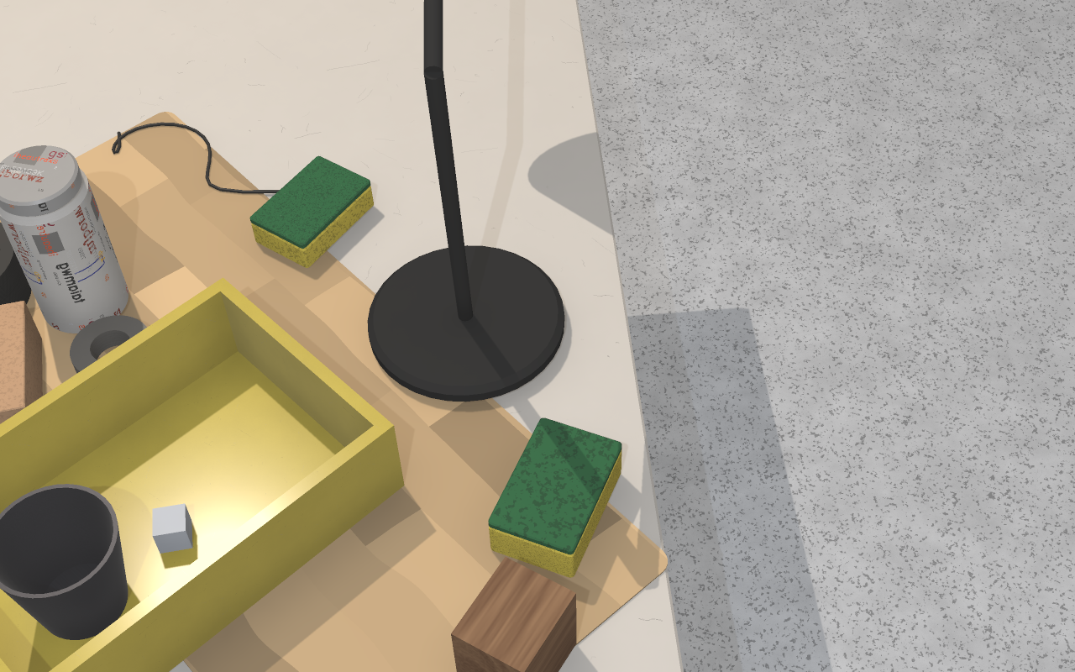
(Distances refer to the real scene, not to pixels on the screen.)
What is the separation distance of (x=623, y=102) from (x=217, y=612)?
5.037 ft

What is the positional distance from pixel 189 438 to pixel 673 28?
1.590 metres

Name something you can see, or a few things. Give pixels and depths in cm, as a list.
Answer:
- block [172, 528]: 100.4 cm
- jar [60, 238]: 107.0 cm

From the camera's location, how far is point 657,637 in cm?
97.1

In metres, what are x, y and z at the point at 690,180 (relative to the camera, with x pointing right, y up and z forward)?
(0.239, 0.243, 2.223)

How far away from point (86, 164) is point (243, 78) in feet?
0.564

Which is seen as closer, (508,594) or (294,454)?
(508,594)

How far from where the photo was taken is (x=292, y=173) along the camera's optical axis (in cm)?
127.3

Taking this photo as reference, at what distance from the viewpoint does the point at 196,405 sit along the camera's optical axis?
1.103 m

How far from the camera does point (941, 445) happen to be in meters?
1.889

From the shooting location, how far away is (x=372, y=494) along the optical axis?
1027mm

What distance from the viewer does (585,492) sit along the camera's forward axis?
39.38 inches

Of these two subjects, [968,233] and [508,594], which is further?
[968,233]

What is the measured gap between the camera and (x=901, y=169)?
222.6 cm

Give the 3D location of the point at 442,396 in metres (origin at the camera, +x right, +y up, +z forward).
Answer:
(-0.073, -0.047, 1.094)

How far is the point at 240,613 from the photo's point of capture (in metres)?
0.987

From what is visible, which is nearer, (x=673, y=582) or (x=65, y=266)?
(x=65, y=266)

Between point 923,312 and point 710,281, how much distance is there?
306mm
